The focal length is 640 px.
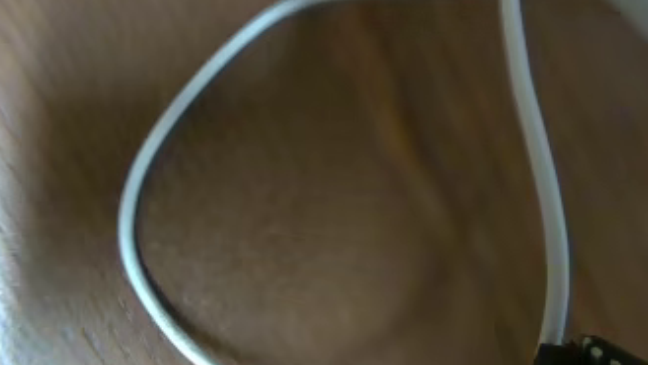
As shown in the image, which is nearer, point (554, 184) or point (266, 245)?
point (266, 245)

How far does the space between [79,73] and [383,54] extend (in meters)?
0.071

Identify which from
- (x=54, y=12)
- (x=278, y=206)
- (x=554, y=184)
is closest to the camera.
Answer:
(x=54, y=12)

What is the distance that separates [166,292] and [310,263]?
0.035m

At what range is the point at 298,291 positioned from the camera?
15.6 cm

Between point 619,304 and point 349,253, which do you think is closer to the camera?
point 349,253

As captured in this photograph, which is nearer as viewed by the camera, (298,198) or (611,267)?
(298,198)

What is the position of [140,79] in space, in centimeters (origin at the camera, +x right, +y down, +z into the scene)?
(-4.1, -2.3, 13.8)

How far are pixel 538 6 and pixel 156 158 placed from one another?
4.07 inches

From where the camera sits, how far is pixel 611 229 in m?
0.182

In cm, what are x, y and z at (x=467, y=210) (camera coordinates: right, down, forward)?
(3.6, 0.7, 16.7)

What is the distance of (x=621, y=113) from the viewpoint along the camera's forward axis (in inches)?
7.03

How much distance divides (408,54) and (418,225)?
42 millimetres

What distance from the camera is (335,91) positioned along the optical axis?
0.500 feet

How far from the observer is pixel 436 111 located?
0.529ft

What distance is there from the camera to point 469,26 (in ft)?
0.529

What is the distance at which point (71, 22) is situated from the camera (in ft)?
0.433

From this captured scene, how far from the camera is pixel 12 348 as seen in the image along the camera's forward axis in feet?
0.447

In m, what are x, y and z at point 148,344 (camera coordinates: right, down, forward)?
(-0.041, 0.037, 0.146)

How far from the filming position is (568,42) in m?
0.171

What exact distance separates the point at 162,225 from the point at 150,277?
0.040ft

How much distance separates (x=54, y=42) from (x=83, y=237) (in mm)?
43

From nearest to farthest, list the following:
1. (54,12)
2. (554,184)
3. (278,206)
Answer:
1. (54,12)
2. (278,206)
3. (554,184)
